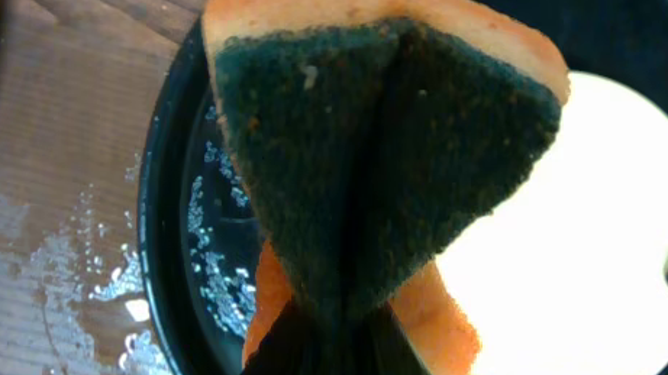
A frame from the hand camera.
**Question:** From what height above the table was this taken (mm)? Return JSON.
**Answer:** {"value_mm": 249}

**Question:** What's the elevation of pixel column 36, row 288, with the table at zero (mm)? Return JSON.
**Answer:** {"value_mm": 0}

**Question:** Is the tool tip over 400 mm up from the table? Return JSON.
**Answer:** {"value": false}

